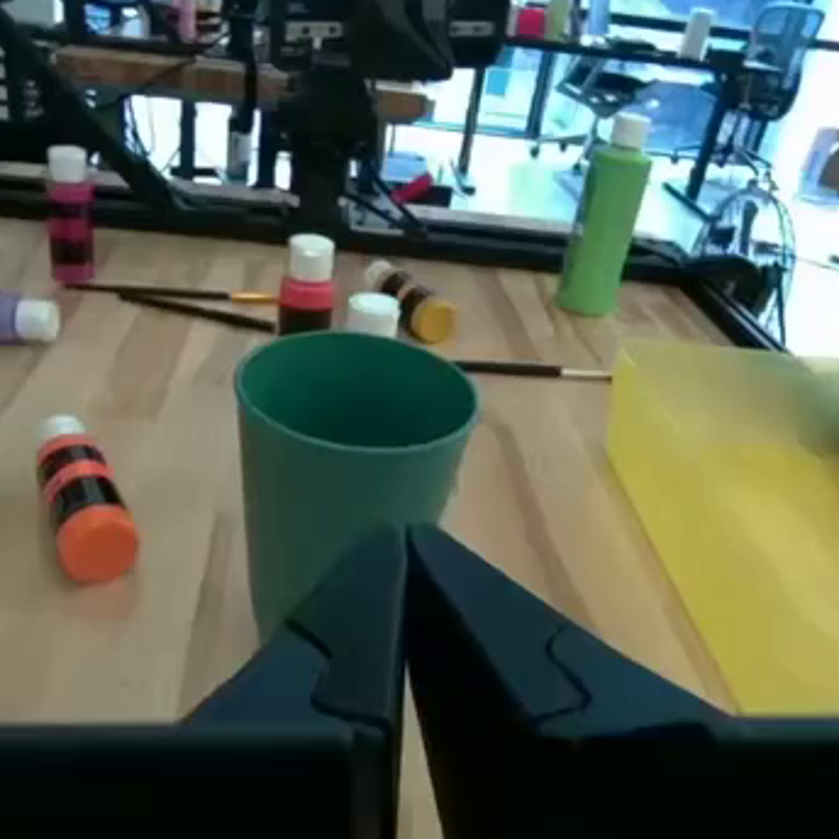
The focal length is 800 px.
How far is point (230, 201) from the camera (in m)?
0.816
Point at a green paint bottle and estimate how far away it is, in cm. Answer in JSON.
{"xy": [623, 167], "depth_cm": 62.3}
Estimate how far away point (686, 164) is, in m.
4.667
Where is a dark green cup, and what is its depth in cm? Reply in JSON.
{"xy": [357, 406], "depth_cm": 32.7}
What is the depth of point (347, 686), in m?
0.063
